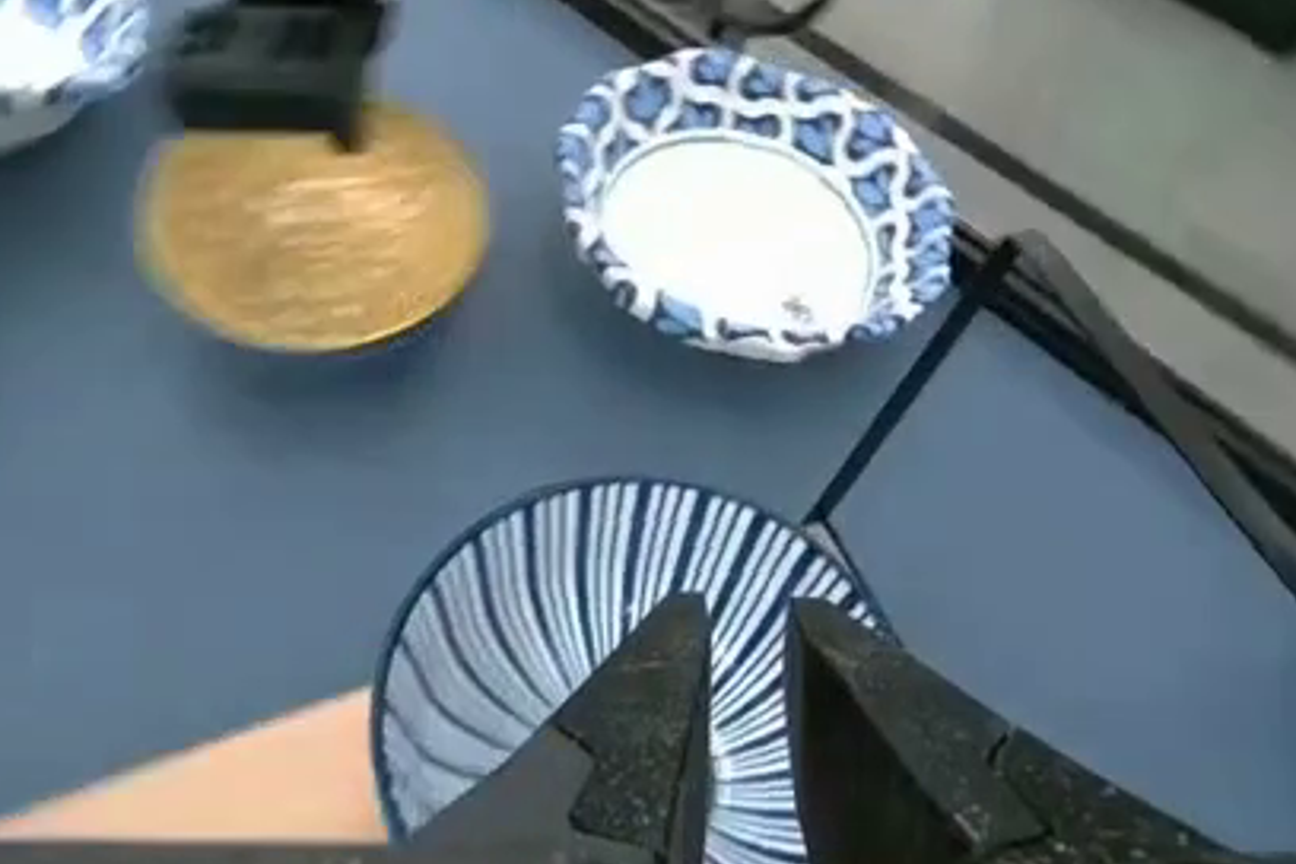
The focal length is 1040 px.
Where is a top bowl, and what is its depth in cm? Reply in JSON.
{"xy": [757, 198], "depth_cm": 50.2}
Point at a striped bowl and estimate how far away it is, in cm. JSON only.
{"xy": [525, 605], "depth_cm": 25.2}
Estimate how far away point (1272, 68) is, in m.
2.426
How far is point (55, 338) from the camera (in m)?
0.392
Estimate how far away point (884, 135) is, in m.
0.492
